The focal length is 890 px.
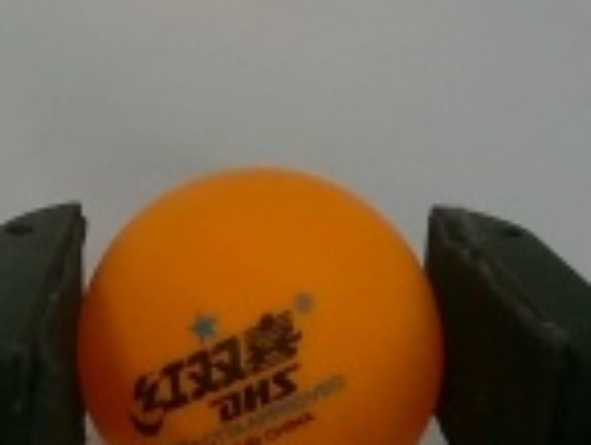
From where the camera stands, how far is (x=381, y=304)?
0.075 m

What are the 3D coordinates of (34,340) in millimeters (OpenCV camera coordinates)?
(-21, 9, 69)

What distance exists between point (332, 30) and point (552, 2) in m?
0.046

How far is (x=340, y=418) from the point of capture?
71mm

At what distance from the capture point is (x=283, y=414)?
7.0 centimetres

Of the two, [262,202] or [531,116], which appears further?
[531,116]

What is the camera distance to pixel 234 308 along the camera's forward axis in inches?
2.76

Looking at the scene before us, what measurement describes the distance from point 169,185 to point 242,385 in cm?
7.7

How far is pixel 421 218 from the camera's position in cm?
15.1

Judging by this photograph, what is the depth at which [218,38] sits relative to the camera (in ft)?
0.513

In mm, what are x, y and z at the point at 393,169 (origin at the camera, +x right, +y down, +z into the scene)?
(16, -9, 154)

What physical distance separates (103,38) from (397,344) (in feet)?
0.314

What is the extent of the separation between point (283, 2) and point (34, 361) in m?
0.110

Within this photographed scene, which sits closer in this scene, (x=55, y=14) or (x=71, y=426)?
(x=71, y=426)

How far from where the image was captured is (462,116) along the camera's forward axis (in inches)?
6.38

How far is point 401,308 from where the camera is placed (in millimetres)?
77

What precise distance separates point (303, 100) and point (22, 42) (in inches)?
1.94

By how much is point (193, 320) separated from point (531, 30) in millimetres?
124

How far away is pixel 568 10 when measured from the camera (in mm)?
178

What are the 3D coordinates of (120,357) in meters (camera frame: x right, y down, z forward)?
(-0.015, 0.011, 0.073)
